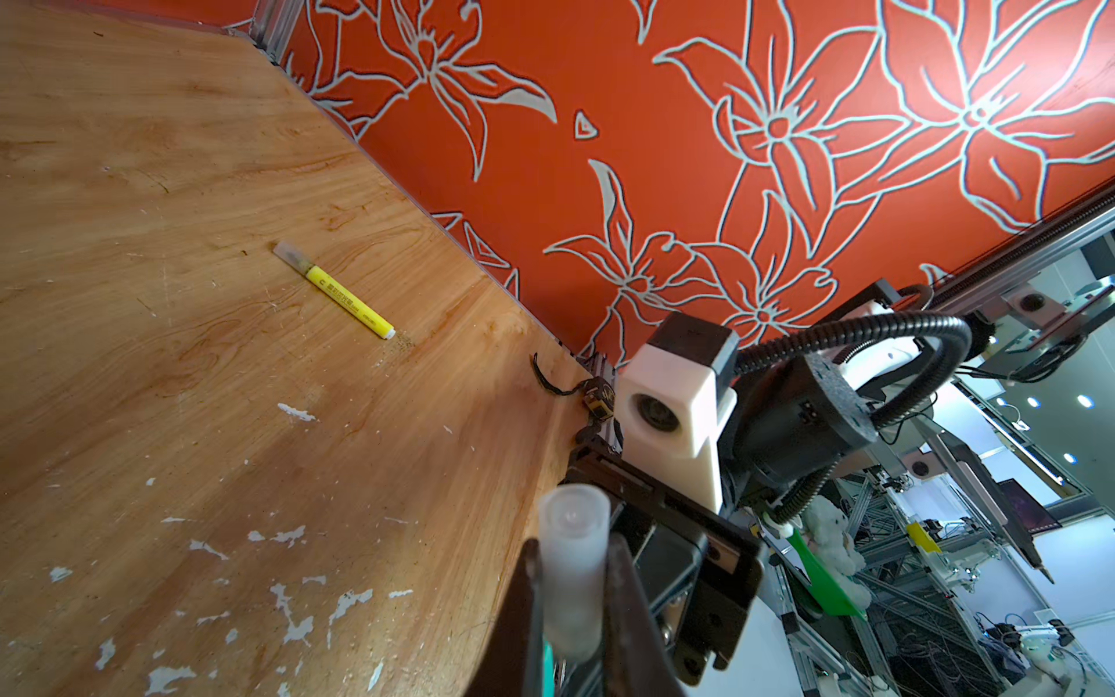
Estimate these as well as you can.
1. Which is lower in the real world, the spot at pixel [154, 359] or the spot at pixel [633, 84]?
The spot at pixel [154, 359] is lower.
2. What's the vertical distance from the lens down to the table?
The camera is at 12.9 inches.
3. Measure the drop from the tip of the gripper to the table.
The drop is 10.1 inches.
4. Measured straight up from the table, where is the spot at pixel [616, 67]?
It's 13.0 inches up.
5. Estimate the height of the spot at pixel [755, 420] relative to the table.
It's 10.8 inches up.
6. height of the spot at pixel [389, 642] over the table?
Its height is 0.0 inches.
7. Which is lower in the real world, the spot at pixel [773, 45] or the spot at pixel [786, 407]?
The spot at pixel [786, 407] is lower.
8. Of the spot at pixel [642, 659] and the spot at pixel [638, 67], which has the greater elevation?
The spot at pixel [638, 67] is higher.
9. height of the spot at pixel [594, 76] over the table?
It's 11.9 inches up.
